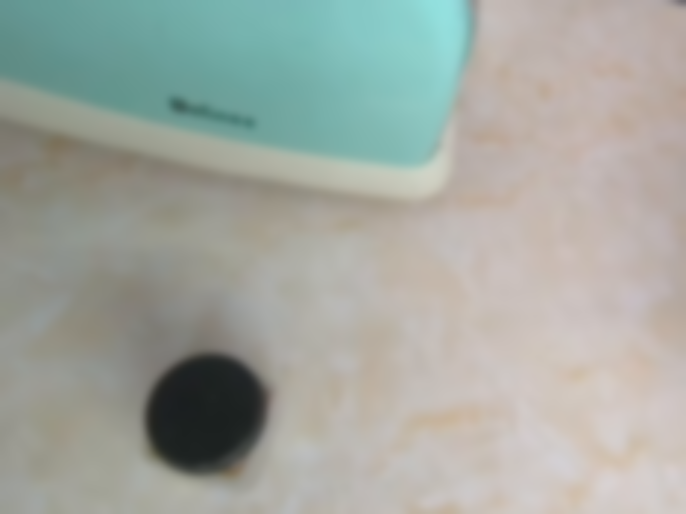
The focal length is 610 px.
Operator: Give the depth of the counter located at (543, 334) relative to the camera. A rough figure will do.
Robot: Roughly 39 cm
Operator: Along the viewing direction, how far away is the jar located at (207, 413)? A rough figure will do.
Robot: Roughly 26 cm
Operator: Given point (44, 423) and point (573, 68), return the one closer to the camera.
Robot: Point (44, 423)
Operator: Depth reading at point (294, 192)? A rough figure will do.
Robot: Roughly 41 cm
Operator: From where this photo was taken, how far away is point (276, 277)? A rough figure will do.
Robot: Roughly 39 cm
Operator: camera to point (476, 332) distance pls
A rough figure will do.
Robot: Roughly 39 cm
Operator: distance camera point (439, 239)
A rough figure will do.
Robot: Roughly 41 cm
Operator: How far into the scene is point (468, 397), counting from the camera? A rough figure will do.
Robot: Roughly 38 cm
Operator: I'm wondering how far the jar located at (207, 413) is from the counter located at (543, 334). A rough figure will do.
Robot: Roughly 22 cm
